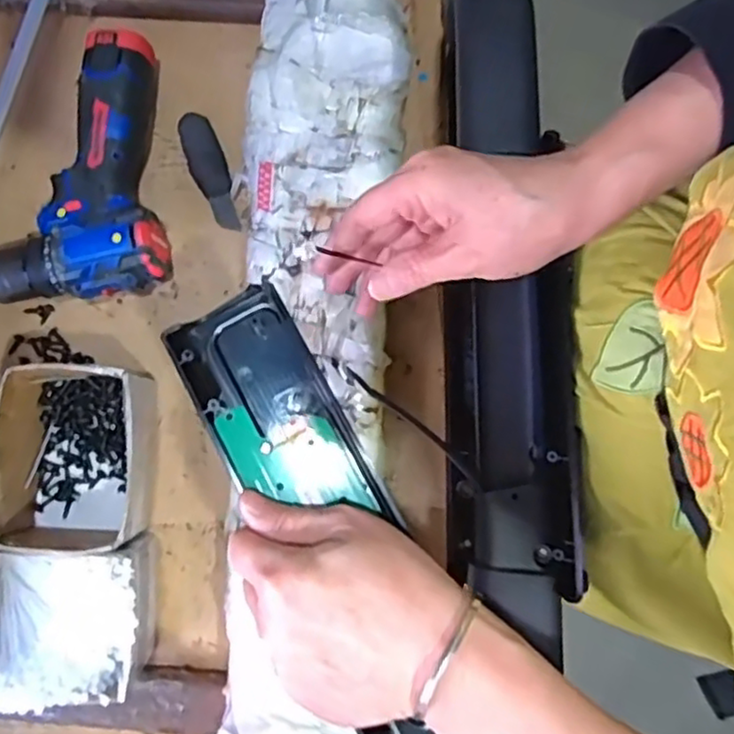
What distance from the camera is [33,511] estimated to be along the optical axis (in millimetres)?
498

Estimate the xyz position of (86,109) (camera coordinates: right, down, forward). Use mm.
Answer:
(-217, -198, 483)

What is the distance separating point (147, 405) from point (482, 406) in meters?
0.262

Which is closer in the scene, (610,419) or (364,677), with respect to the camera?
(364,677)

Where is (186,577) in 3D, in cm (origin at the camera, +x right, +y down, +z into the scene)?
(-13.7, 15.5, 51.5)

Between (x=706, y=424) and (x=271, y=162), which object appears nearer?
(x=706, y=424)

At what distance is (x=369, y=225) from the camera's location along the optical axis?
1.104ft

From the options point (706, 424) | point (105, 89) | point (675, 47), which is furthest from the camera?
point (105, 89)

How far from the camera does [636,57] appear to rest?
1.006 ft

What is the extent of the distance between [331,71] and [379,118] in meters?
0.054

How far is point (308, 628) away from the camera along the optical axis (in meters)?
0.313

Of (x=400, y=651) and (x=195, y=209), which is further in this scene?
(x=195, y=209)

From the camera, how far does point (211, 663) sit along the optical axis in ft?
1.707

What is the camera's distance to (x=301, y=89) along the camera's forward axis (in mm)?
495

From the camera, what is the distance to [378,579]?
0.312 m

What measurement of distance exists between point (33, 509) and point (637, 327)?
42.8 cm

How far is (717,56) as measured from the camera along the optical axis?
0.280 metres

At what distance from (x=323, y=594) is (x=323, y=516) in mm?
42

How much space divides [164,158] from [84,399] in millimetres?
206

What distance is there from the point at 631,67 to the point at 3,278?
0.439 m

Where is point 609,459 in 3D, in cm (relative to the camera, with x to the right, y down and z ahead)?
(11.9, 4.4, 35.9)

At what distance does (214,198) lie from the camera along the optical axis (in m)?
0.525

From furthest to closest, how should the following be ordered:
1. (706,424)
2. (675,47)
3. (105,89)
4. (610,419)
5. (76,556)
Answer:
1. (105,89)
2. (76,556)
3. (610,419)
4. (675,47)
5. (706,424)
